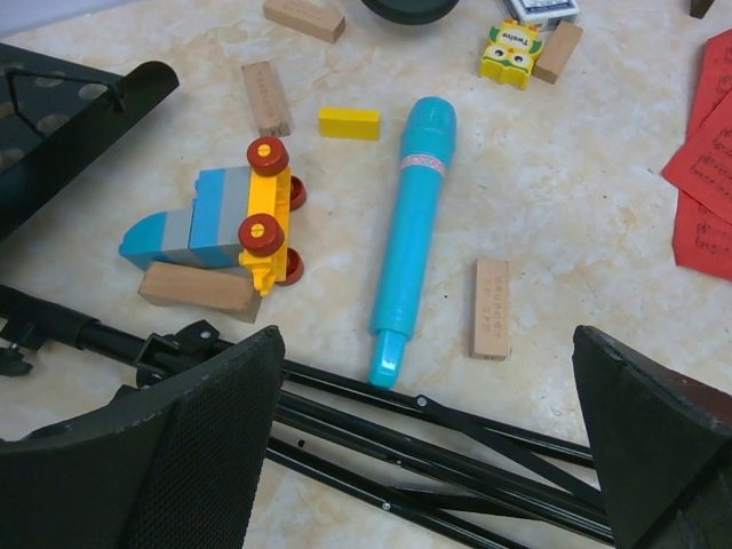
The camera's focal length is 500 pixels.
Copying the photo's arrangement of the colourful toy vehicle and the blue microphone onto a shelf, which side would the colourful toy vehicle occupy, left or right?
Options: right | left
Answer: left
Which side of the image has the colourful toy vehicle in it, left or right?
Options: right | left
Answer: left
